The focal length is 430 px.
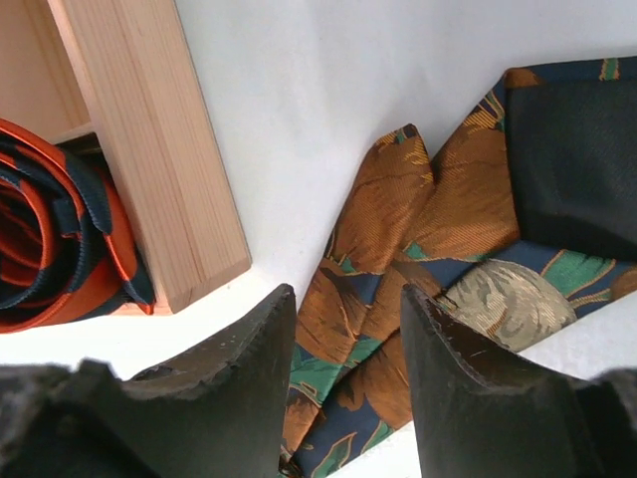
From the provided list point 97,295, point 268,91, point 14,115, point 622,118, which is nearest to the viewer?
point 622,118

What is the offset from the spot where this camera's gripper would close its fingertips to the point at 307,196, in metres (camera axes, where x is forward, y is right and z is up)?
(0.041, -0.014, 0.037)

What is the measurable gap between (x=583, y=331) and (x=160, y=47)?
0.661ft

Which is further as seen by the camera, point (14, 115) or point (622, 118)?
point (14, 115)

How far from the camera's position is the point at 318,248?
19.6 centimetres

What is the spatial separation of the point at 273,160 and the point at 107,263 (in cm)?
7.8

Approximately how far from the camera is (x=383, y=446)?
216 mm

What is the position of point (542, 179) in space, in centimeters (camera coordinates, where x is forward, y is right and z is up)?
(13.3, 7.2, 1.9)

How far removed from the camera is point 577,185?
12.8 centimetres

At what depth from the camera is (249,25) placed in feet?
0.581

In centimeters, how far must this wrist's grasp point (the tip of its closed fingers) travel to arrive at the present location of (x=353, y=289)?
2.7

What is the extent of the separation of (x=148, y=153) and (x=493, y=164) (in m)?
0.131

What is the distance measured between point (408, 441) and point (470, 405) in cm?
16.4

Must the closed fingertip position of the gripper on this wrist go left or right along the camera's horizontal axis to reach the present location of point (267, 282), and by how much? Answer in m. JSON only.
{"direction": "left", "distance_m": 0.035}

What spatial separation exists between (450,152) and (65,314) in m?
0.141

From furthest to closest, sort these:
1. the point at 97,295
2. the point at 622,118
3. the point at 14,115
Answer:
the point at 14,115
the point at 97,295
the point at 622,118

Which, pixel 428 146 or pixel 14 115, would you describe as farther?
pixel 14 115

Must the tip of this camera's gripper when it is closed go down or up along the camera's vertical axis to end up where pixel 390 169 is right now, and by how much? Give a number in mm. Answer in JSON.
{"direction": "up", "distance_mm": 43}

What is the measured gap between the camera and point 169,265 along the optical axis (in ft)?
0.588

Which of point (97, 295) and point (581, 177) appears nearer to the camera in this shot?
point (581, 177)

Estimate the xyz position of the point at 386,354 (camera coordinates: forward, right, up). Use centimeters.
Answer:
(19.0, 3.1, -5.1)

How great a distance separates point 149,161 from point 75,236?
0.137 ft

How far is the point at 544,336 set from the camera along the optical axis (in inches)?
6.02

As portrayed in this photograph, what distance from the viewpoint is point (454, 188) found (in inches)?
5.84

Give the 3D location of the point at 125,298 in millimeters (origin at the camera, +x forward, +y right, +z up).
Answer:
(182, -79, -24)

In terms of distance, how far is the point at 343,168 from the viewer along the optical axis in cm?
17.7

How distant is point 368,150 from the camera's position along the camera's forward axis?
6.44 inches
